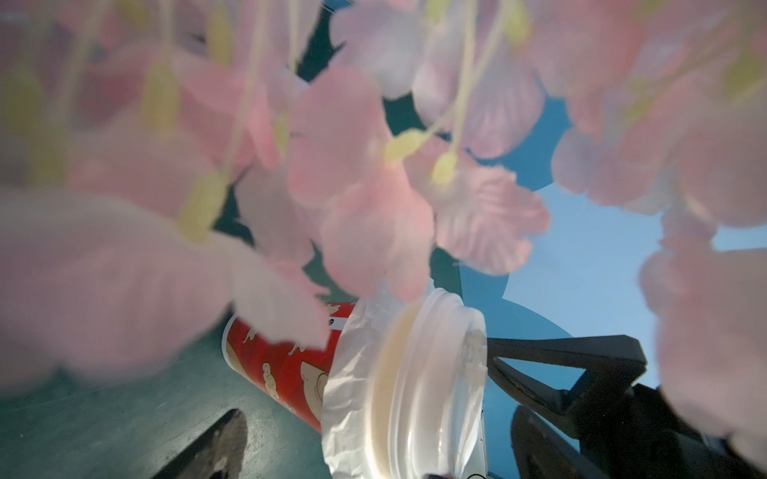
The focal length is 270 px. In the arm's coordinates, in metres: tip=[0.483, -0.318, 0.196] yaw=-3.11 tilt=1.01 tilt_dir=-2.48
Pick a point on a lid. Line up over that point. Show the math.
Lid: at (435, 416)
Spot straight below the gripper: (358, 395)
Error right in the picture: about 0.017 m
Error up in the picture: about -0.007 m
Picture right, in the arm's axes = (cos(yaw), sin(yaw)) = (cos(-3.11), sin(-3.11)) = (-1.000, -0.032)
Picture up, in the arm's axes = (-sin(yaw), cos(yaw)) = (0.032, -1.000)
Move = error right * picture right + error up * picture up = 0.017 * (-1.000, -0.032) + (-0.007) * (0.032, -1.000) = (-0.017, 0.006) m
Goal = tip + move = (0.483, -0.318) + (-0.017, 0.006) = (0.466, -0.312) m
Length of the move = sqrt((-0.017)^2 + 0.006^2) = 0.018 m
Lined up before moving (within 0.02 m)? 0.018 < 0.02, so yes
